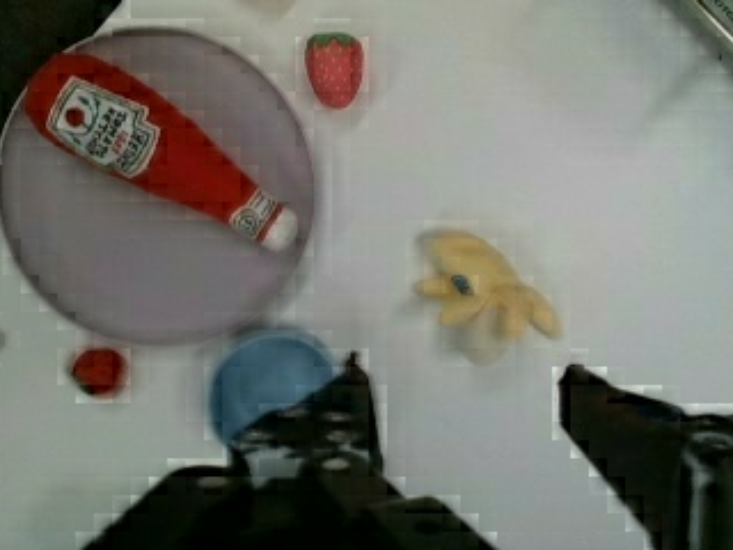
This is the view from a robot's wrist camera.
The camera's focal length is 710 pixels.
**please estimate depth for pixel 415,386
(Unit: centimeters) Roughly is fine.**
Estimated at 59 cm.

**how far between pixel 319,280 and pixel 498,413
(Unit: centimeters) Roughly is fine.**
Best guess: 18 cm.

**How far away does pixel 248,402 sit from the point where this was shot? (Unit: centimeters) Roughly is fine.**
About 56 cm from the camera.

